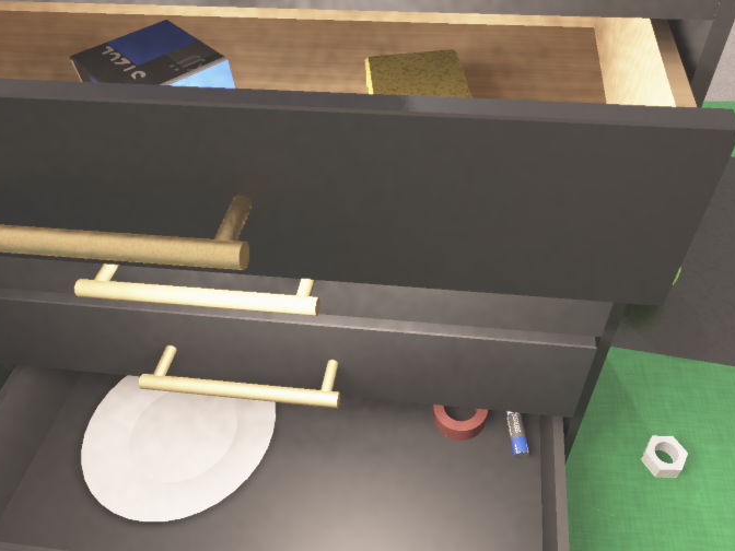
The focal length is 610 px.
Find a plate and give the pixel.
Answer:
(171, 449)

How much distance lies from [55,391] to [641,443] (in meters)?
0.564

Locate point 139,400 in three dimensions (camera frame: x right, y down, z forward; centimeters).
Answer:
(-22.3, 12.3, 61.0)

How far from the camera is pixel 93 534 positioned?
21.03 inches

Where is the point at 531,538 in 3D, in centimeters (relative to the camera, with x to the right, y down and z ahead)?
(13.6, 21.9, 49.7)

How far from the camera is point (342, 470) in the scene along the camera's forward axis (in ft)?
1.808

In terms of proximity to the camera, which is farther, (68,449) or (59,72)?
(68,449)

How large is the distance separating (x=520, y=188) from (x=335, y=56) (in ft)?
0.800

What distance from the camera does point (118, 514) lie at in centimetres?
52.9

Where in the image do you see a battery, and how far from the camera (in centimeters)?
(517, 434), 54.4 centimeters

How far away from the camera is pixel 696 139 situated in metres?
0.196

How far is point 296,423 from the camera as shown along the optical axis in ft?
1.926

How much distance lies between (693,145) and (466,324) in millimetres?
210

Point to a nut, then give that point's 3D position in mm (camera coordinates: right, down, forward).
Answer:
[671,449], at (278, 160, 538)

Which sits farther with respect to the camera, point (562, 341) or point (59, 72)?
point (59, 72)

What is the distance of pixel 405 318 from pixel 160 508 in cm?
29.7

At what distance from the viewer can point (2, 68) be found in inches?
17.33

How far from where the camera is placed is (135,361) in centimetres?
49.5

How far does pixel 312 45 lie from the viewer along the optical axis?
1.426ft
